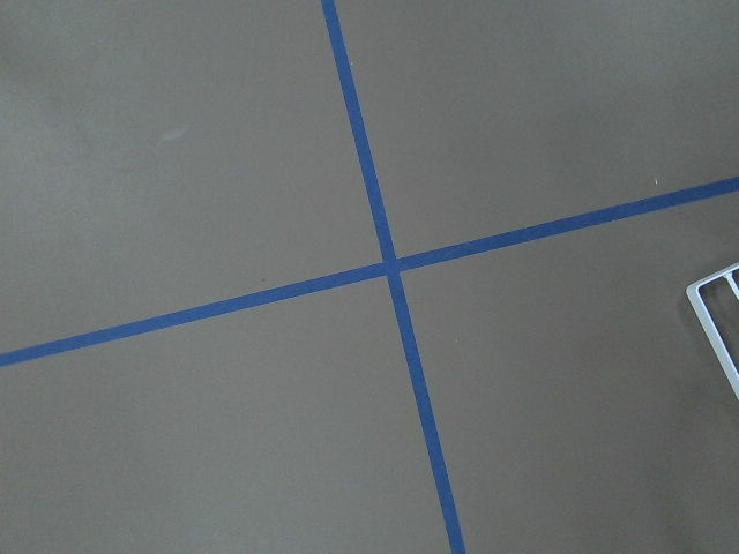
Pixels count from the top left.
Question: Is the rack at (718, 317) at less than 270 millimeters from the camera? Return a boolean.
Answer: false

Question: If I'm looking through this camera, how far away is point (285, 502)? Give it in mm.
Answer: 400 millimeters

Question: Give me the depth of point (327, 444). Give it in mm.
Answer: 400 millimeters

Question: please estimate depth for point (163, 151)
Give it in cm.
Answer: 42 centimeters

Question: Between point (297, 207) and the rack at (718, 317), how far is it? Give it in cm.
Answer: 31 centimeters

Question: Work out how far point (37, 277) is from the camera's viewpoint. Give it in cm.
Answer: 43 centimeters

